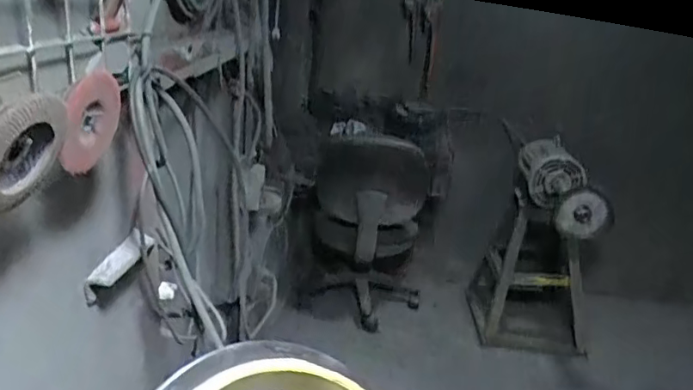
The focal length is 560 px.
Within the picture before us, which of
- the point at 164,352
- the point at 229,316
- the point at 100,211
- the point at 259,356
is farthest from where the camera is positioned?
the point at 229,316

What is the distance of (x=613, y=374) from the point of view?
179.2 cm

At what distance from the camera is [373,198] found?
1.872m

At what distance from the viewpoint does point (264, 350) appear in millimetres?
387

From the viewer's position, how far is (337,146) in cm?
178.0

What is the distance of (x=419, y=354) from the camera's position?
176.3cm

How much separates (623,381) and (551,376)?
0.214 metres

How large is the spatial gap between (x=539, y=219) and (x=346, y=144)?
26.82 inches

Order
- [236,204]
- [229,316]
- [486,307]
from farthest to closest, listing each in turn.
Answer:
[486,307], [229,316], [236,204]

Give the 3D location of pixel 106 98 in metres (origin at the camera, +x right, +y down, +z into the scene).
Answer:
(-0.219, -0.088, 0.514)

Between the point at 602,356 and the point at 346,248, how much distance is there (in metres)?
0.894

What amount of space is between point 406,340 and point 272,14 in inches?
43.00

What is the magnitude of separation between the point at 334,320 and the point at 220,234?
3.390 feet

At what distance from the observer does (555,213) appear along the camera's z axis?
166.1 cm

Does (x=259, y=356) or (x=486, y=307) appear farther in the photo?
(x=486, y=307)

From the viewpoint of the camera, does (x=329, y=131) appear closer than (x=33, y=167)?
No

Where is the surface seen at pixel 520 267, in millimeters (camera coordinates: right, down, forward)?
(596, 249, 1931)

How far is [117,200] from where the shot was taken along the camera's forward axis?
67.7 cm

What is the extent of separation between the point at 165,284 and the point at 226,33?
19.21 inches

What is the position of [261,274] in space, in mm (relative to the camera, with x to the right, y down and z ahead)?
(-225, 211, 1497)

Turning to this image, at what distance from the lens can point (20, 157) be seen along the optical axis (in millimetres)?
415

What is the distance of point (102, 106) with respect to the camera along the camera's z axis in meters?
0.512

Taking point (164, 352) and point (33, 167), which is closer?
point (33, 167)
